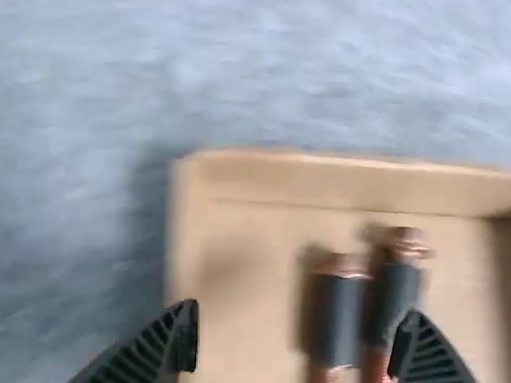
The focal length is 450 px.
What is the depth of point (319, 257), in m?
0.189
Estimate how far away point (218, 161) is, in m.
0.159
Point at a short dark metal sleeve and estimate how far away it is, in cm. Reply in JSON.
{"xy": [339, 293], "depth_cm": 17.0}
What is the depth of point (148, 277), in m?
0.184
